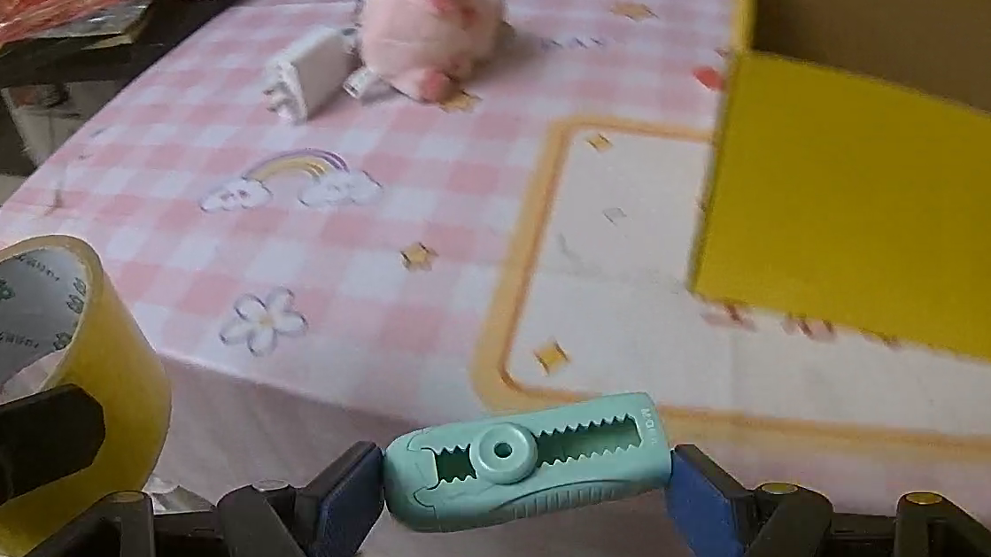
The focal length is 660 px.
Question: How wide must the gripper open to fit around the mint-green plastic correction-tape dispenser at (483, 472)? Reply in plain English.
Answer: To fit around the mint-green plastic correction-tape dispenser at (483, 472), the fingers should spread 2.1 cm.

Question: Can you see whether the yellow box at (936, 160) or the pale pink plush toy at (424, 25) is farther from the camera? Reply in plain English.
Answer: Between the yellow box at (936, 160) and the pale pink plush toy at (424, 25), the greater distance from the camera belongs to the pale pink plush toy.

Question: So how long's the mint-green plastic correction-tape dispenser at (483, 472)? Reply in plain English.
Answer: Taking its longest dimension, the mint-green plastic correction-tape dispenser at (483, 472) measures about 5.9 cm.

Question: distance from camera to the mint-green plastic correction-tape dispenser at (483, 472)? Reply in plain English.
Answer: The depth at the mint-green plastic correction-tape dispenser at (483, 472) is 12.7 cm.

